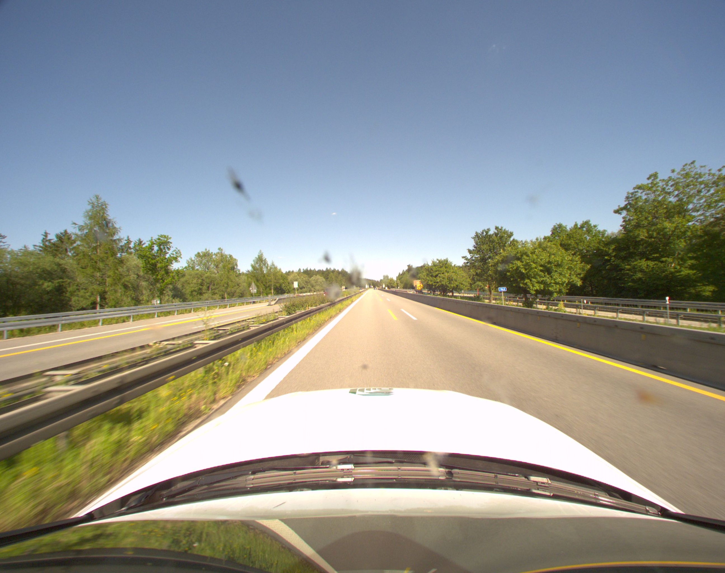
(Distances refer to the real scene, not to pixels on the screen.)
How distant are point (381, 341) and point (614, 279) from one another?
3887cm

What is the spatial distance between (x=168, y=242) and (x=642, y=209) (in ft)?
171

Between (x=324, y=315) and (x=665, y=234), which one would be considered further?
(x=665, y=234)

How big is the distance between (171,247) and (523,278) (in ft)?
111

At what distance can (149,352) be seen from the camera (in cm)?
537

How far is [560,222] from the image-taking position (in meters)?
45.2

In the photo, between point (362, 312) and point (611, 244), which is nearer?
point (362, 312)

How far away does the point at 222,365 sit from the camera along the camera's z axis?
4.79 m

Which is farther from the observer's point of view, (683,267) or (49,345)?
(683,267)

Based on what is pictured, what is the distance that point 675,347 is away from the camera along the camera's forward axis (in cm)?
445

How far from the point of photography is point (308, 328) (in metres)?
9.21

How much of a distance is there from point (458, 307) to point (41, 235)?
77670 mm

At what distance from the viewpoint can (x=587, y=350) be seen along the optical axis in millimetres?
6074

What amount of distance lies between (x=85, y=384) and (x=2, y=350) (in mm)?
12063

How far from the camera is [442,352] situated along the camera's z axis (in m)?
6.19

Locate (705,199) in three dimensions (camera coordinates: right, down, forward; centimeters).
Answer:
(3276, -813, 2627)

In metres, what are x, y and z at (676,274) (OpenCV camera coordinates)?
(33.49, -1.17, 29.38)

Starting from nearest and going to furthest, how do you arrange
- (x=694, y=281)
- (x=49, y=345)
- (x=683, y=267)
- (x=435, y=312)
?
1. (x=49, y=345)
2. (x=435, y=312)
3. (x=694, y=281)
4. (x=683, y=267)

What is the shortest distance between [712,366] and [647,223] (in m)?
36.3

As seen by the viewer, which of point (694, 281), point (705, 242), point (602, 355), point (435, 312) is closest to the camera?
point (602, 355)

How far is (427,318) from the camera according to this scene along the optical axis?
12826mm

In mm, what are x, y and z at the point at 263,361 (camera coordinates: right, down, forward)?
(-1979, 1438, 5144)

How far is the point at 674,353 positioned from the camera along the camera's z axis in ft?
14.7
